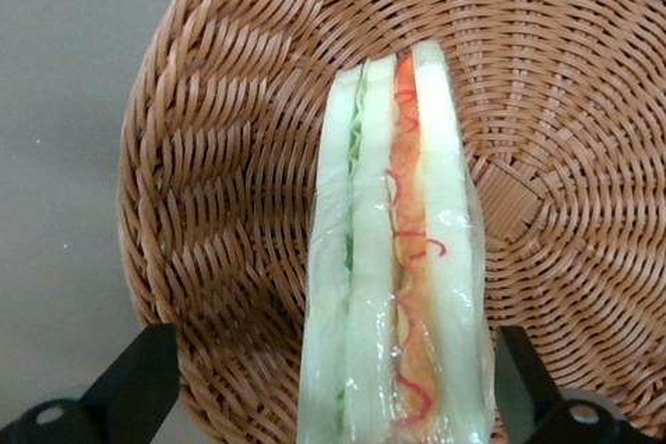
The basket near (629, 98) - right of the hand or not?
yes
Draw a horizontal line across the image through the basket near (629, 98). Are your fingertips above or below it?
below
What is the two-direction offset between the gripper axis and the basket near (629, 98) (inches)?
right 4.6 inches, up 2.6 inches
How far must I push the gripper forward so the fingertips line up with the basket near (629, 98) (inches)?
3.0 inches
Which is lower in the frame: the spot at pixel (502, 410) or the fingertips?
the spot at pixel (502, 410)
